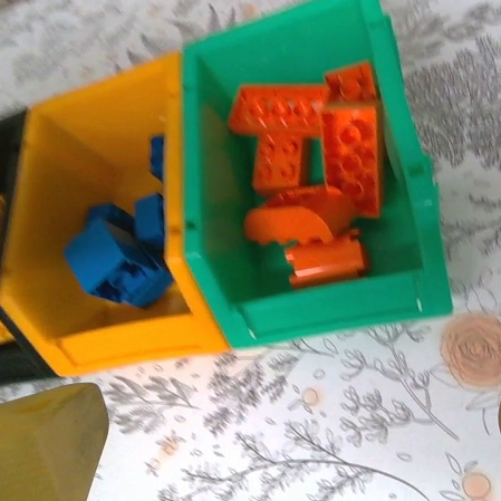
to get centred horizontally in the frame, the blue lego @ [114, 269] needs to go right.
Considering only the image's vertical axis, the way the yellow-orange bin @ [85, 152] lies from the blue lego @ [114, 269] is up.
To bring the yellow-orange bin @ [85, 152] to the horizontal middle of the image, push it to the right.
